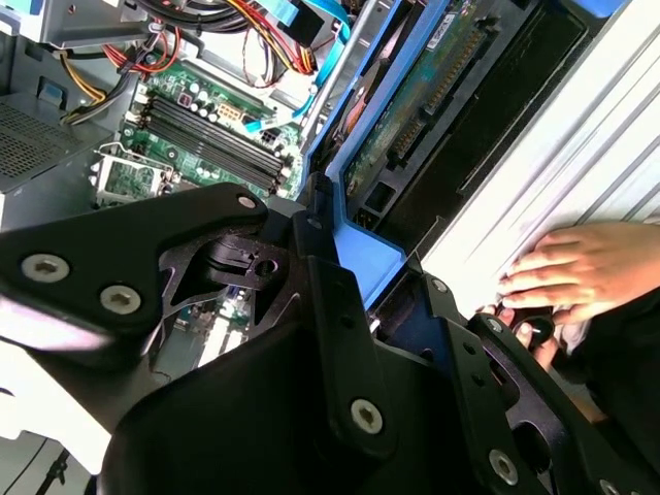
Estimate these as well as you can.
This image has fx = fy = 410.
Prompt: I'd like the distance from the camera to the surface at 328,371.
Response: approx. 2.7 inches

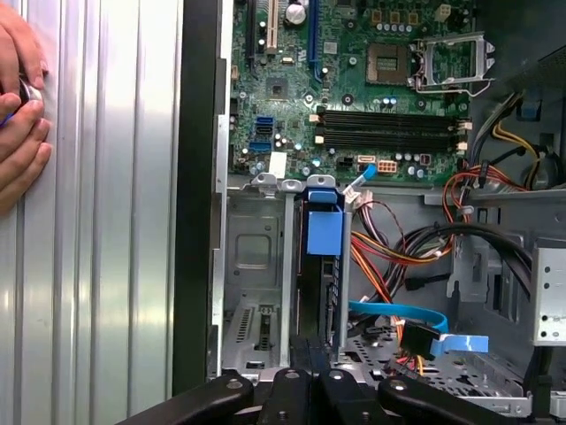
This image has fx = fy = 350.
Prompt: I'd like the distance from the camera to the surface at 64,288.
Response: approx. 14.4 inches

